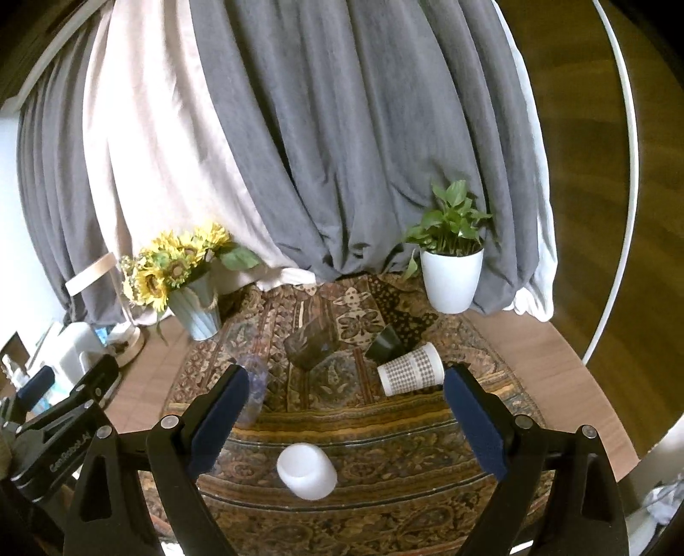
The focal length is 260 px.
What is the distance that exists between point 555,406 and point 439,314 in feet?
1.099

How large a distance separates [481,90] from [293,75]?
0.371 metres

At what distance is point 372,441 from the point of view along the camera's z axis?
0.338 m

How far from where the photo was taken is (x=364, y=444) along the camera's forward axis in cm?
33.6

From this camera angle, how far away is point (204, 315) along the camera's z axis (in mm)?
579

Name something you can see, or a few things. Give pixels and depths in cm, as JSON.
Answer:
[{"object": "curtain", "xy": [321, 149], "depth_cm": 52.1}, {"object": "green plant", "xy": [451, 252], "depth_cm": 49.9}, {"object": "small dark cup", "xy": [384, 344], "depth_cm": 44.6}]

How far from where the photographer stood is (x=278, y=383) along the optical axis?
46.1 centimetres

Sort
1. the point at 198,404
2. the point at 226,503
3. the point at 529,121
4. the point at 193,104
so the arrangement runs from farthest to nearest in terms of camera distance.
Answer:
1. the point at 193,104
2. the point at 529,121
3. the point at 226,503
4. the point at 198,404

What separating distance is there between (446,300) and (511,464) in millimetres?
530

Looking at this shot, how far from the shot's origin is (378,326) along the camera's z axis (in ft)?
1.879

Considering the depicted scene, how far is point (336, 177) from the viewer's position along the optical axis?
22.05 inches

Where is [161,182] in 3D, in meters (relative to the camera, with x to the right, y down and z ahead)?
(-0.477, -0.287, 0.517)

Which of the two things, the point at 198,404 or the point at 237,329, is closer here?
the point at 198,404

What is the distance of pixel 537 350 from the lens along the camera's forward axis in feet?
1.372

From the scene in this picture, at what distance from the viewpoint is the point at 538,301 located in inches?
19.59

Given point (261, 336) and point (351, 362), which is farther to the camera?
point (261, 336)

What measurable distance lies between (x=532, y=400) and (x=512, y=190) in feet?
1.260

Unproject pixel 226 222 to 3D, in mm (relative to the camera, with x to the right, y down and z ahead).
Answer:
(-294, -177, 590)
